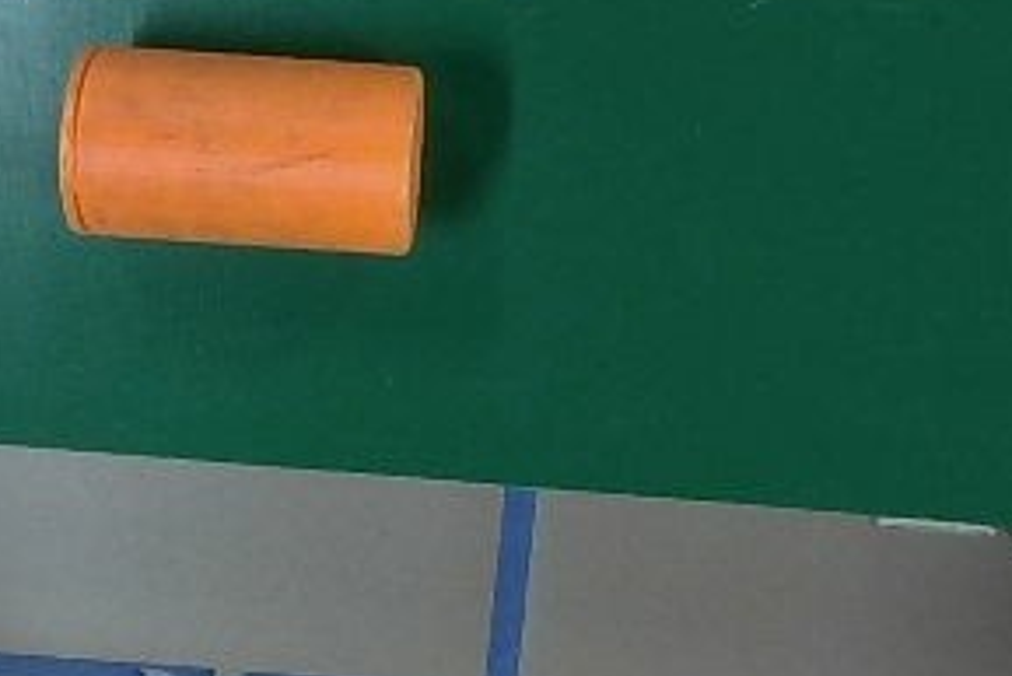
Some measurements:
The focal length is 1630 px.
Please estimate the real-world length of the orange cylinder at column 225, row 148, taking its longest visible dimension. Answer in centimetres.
close to 8.3cm
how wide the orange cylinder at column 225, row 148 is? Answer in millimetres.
Something like 44mm.
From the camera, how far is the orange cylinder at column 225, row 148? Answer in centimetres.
Estimated at 37.9cm.
